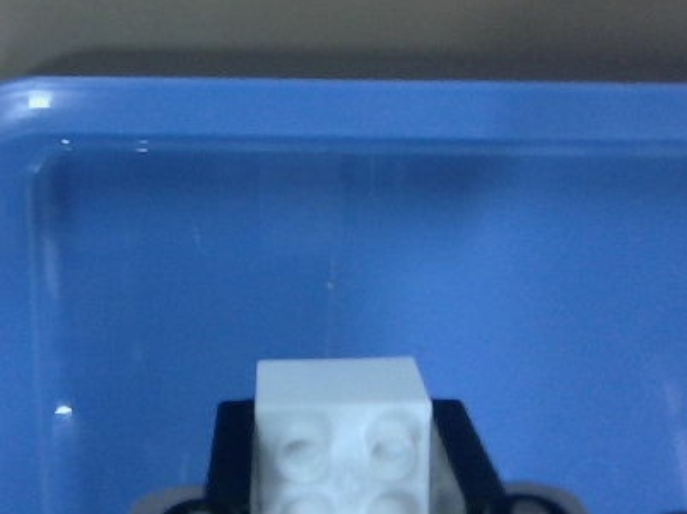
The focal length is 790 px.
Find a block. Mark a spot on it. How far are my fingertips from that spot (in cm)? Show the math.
Where the fingertips would meet: pixel (339, 449), depth ≈ 16.0 cm
Block: pixel (339, 487), depth ≈ 14.0 cm
Ahead = object depth − fingertip depth = 14.0 − 16.0 = -2.0 cm
Right of the fingertips ≈ -0.2 cm
Down from the fingertips ≈ -0.1 cm
Total distance = √(ahead² + right² + down²) = √((-2.0)² + (-0.2)² + (-0.1)²) = 2.0 cm
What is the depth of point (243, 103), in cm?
19.5
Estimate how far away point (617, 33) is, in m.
0.222
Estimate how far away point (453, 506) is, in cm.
12.6
